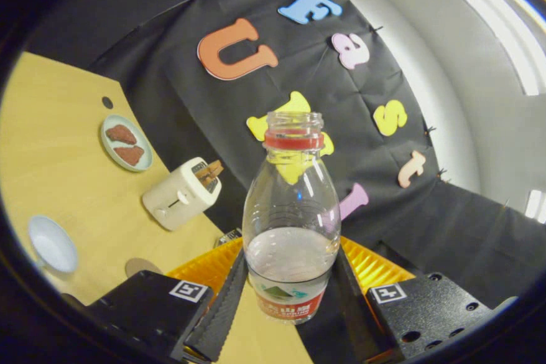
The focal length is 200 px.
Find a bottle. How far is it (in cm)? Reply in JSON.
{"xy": [290, 219], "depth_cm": 9.8}
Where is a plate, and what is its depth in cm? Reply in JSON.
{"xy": [138, 168], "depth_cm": 45.0}
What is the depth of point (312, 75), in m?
0.87
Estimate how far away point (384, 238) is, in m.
1.10
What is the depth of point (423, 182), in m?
1.24
